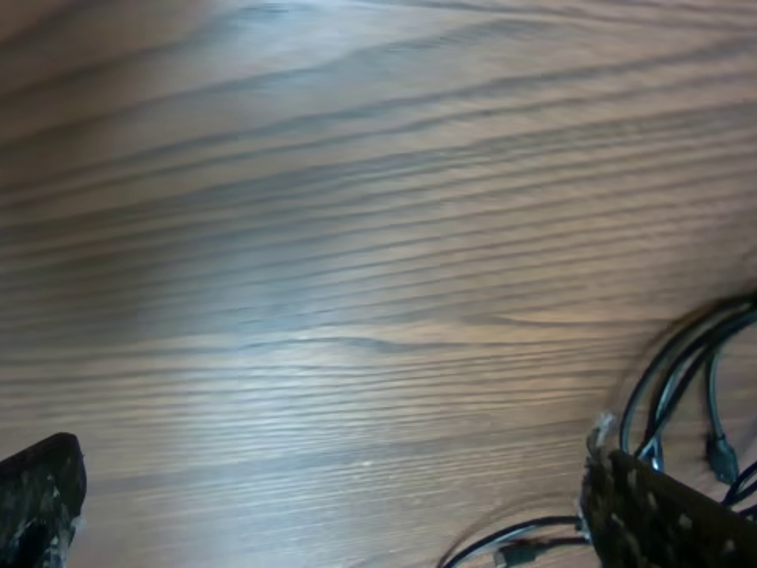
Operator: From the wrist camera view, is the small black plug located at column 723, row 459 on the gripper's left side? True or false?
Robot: False
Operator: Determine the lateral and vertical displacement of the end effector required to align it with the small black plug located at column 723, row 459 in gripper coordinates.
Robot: 0.250 m to the right and 0.176 m down
